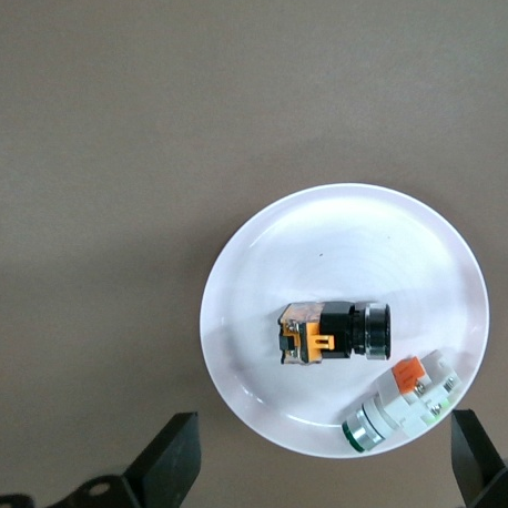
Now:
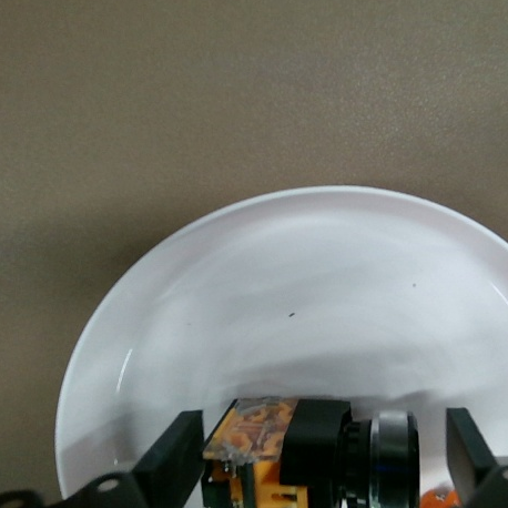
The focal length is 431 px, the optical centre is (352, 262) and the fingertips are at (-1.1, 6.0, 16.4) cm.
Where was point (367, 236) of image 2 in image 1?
[362, 210]
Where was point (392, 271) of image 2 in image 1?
[376, 230]
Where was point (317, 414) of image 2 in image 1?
[337, 304]
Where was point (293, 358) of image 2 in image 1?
[322, 279]
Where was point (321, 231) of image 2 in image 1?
[336, 208]
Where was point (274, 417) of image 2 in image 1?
[313, 309]
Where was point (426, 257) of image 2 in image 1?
[396, 222]
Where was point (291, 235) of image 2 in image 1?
[319, 211]
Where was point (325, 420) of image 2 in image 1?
[341, 306]
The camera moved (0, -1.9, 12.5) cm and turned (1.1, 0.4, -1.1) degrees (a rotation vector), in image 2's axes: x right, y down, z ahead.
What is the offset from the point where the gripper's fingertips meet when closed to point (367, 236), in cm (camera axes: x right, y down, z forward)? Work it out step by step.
In image 1: (362, 210)
Lens distortion: small, but there's too little parallax to triangulate reliably
Depth by eye ≈ 14.6 cm
Right of the camera = (x - centre x) * depth / focal length = (367 - 352) * 14.6 / 431 = 0.5 cm
Down from the camera = (y - centre y) * depth / focal length = (236 - 262) * 14.6 / 431 = -0.9 cm
Offset = (right, down, depth) - fingertips = (0.5, -0.9, 14.6) - (-1.1, 6.0, 16.4) = (1.6, -6.9, -1.8) cm
Is that point where the fingertips would close? no
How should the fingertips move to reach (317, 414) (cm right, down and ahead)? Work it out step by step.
In image 1: (337, 304)
Lens distortion: small
Without the rotation = (337, 304) rotated by (-1.1, -0.4, 1.1) degrees = (333, 312)
Shift in y = 312 - 414 = -102 px
Pixels from centre = 312 - 262 = 50 px
Depth = (focal length * move down - pixels from centre * move ahead) / shift = (431 * (-1.9) - 50 * 12.5) / (-102) = (-818.9 - 625) / (-102) = -1443.9 / (-102) = 14.2 cm
Right of the camera = (x - centre x) * depth / focal length = (317 - 352) * 14.2 / 431 = -1.2 cm
Down from the camera = (y - centre y) * depth / focal length = (414 - 262) * 14.2 / 431 = 5.0 cm
Offset = (right, down, depth) - fingertips = (-1.2, 5.0, 14.2) - (-1.1, 6.0, 16.4) = (-0.1, -1.0, -2.2) cm
Is that point where the fingertips would close? maybe
